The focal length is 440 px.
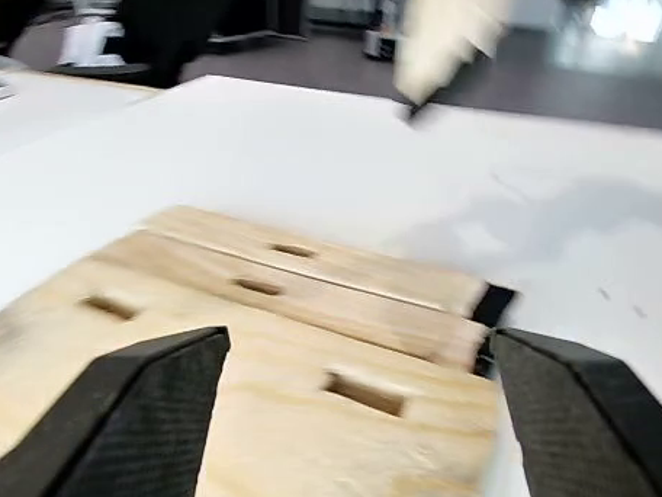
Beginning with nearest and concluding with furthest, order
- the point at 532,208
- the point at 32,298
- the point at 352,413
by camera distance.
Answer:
the point at 352,413 < the point at 32,298 < the point at 532,208

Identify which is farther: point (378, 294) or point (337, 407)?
point (378, 294)

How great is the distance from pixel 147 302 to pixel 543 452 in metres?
0.20

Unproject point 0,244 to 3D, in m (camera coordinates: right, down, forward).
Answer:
(-0.224, -0.001, 0.315)

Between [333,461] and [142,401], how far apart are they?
9.8 cm

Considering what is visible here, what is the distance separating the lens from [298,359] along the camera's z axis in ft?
0.62

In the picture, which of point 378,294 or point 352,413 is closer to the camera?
point 352,413

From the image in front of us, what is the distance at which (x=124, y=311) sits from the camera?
0.22 m

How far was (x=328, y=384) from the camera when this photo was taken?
0.582ft

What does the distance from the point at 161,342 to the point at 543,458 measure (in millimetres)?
72

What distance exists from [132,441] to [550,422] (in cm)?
6.5

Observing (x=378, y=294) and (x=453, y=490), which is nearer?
(x=453, y=490)

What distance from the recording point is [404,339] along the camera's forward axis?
0.674 ft

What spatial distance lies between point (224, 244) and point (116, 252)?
0.201ft

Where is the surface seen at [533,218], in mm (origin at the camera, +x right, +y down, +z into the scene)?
(152, -22, 328)

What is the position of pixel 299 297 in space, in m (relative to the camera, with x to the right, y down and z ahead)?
(-0.017, 0.026, 0.233)

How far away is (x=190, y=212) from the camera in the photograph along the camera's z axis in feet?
1.01

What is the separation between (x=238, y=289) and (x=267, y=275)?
0.02 metres

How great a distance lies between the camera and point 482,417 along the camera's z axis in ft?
0.52

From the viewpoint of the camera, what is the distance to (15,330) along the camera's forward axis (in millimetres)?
209

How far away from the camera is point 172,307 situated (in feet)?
0.72

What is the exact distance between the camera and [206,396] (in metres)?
0.09

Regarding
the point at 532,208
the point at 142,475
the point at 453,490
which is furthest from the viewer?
the point at 532,208
